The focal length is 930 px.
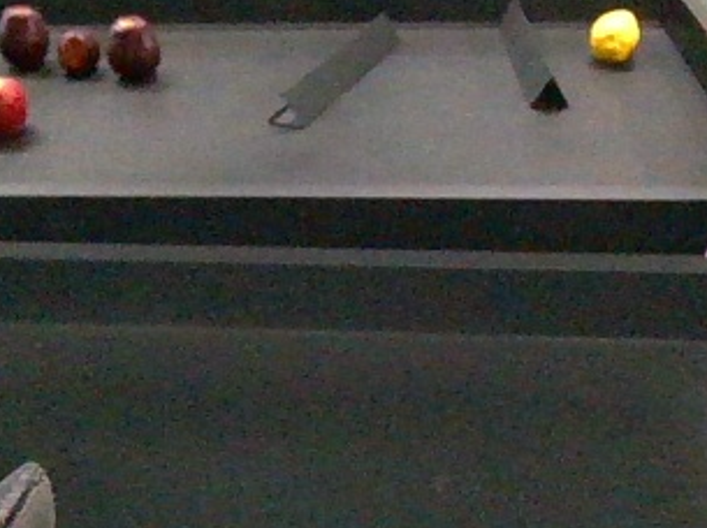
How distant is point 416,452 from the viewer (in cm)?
67.8

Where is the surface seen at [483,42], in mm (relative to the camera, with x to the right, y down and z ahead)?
(196, -333, 1402)

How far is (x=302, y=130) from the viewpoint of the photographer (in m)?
1.138

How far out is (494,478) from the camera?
2.145ft

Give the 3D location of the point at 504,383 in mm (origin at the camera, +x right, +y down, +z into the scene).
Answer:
(122, 97, 745)

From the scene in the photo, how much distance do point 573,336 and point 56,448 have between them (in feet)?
1.418

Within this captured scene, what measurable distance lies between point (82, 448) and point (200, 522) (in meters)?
0.125

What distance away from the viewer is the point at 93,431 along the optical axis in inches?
27.75

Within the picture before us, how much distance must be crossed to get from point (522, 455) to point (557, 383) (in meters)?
0.092

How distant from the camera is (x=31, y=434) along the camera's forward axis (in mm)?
707

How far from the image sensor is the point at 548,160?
105.1 centimetres

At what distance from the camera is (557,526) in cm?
61.4

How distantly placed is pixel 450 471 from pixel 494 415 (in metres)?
0.072

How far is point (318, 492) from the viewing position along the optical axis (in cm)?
64.6

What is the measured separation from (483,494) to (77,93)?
866mm

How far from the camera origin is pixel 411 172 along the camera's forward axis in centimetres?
103.8

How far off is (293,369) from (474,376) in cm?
14.9

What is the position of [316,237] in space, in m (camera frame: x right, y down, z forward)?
(-0.035, -0.025, 0.879)
